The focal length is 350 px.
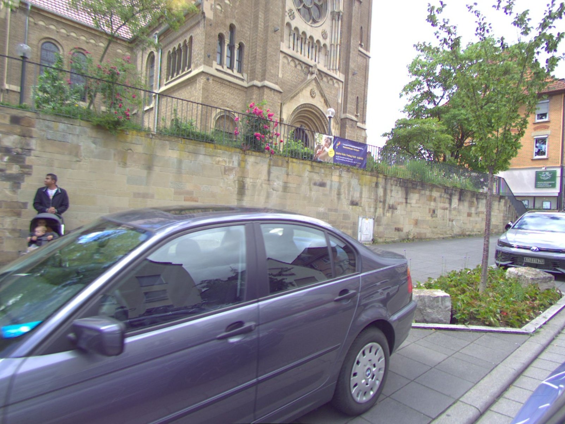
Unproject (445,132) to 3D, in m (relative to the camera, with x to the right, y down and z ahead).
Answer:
(10.65, -5.00, 23.17)

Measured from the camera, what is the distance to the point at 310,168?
10.8m

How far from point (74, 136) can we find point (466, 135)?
30.2 metres

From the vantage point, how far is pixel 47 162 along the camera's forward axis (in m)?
6.79

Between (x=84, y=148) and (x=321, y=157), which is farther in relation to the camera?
(x=321, y=157)

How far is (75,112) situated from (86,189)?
5.72ft

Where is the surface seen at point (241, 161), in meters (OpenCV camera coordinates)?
(-1.11, -1.31, 9.35)

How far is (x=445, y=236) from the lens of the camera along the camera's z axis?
15.3 m

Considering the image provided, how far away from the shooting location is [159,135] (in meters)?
8.05

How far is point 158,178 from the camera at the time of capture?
8092 mm

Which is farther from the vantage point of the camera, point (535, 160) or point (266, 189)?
point (535, 160)

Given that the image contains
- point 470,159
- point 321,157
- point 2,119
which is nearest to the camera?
point 2,119

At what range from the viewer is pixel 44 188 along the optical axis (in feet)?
21.0

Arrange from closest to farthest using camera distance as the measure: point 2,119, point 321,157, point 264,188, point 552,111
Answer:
point 2,119
point 264,188
point 321,157
point 552,111

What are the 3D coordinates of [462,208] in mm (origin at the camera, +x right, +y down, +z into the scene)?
(8065, -134, 16016)

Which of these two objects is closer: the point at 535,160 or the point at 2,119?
the point at 2,119

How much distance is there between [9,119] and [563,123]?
38.8 m

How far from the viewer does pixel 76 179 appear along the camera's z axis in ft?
23.3

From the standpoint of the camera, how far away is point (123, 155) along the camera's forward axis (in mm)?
7610

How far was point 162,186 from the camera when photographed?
815cm

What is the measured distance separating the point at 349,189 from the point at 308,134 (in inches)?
91.5

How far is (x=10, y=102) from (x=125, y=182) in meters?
2.51

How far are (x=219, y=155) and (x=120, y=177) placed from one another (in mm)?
2471
